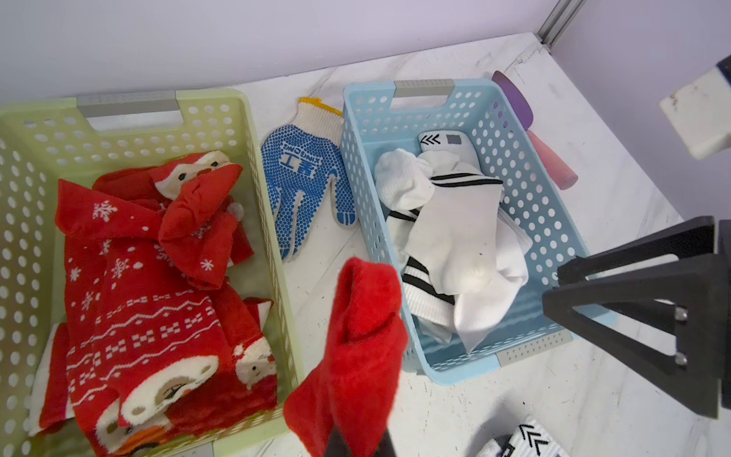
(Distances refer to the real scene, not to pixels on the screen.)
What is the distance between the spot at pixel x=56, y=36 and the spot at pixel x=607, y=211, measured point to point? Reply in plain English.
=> That's roughly 0.707 m.
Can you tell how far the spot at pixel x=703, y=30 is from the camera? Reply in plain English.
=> Its depth is about 0.492 m.
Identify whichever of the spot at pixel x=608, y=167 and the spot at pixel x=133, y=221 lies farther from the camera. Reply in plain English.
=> My answer is the spot at pixel x=608, y=167.
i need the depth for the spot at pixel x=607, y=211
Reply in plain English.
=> Maybe 0.487 m.
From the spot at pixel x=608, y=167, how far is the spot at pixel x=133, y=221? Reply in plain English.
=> Around 0.639 m.
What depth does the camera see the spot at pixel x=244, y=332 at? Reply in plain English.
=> 0.278 m.
